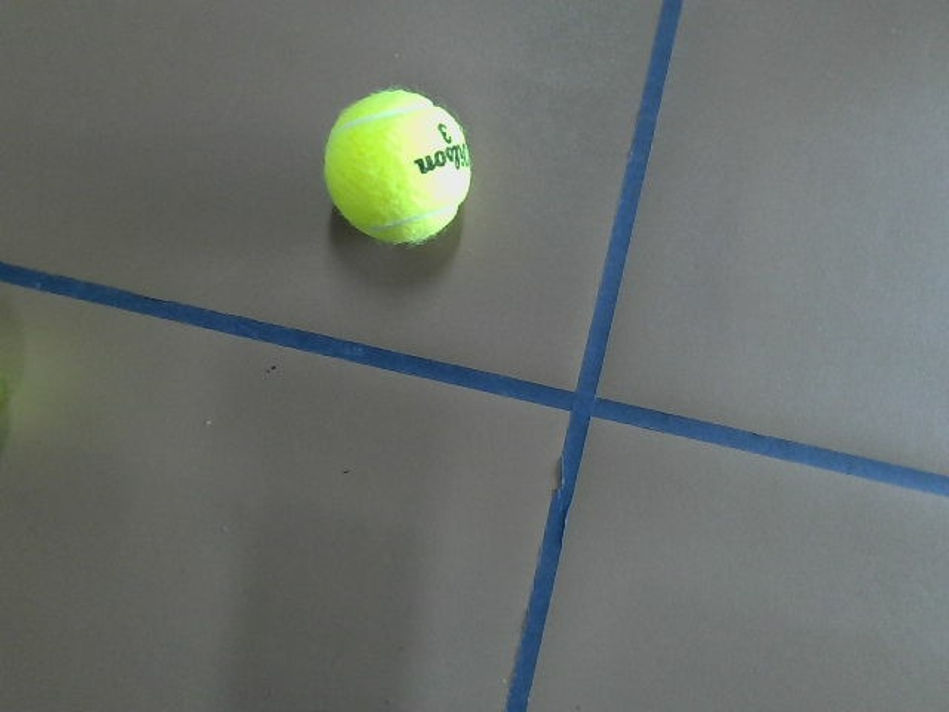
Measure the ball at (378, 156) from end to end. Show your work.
True span ≈ 6.6 cm
Endpoints: (330, 132), (463, 199)
Span in the image = √((463 - 330)² + (199 - 132)²) = 149 px
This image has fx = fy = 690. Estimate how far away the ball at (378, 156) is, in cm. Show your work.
Distance = focal length × true span / span in the image = 690 × 6.6 / 149 = 30.6 cm
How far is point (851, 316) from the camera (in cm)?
35.1
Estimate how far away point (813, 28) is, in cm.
35.9
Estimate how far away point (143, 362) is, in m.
0.354
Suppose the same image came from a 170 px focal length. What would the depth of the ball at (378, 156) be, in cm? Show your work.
Distance = focal length × true span / span in the image = 170 × 6.6 / 149 = 7.5 cm
